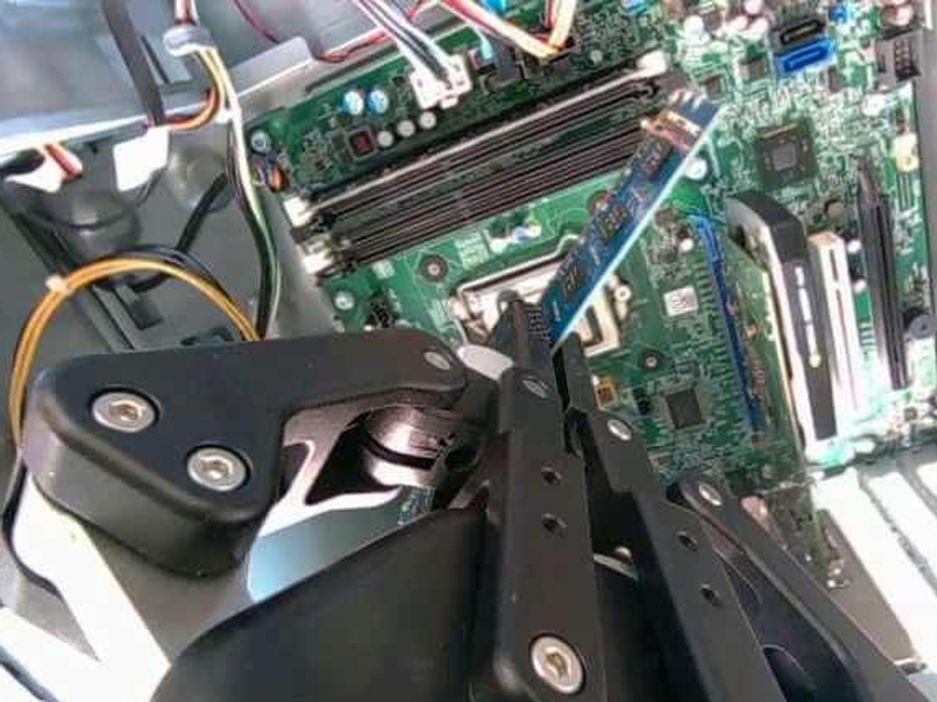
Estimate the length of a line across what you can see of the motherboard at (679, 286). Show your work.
Real size ~ 25.5 cm
Edges: (330, 301), (929, 277)
Size in pixels = sqrt((929 - 330)**2 + (301 - 277)**2) = 599 px
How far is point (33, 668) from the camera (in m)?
0.199
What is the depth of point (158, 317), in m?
0.309
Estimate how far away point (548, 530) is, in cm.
8.8
